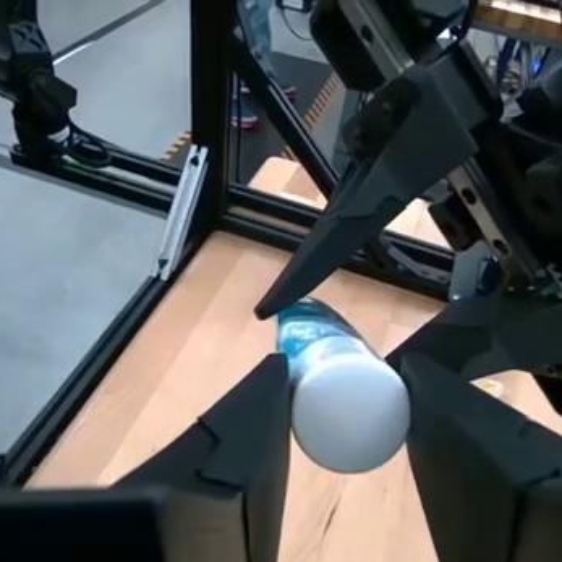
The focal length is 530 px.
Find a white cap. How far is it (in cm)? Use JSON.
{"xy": [349, 415], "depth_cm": 9.4}
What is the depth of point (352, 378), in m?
0.09
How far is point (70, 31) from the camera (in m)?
2.93
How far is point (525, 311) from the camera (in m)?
0.16
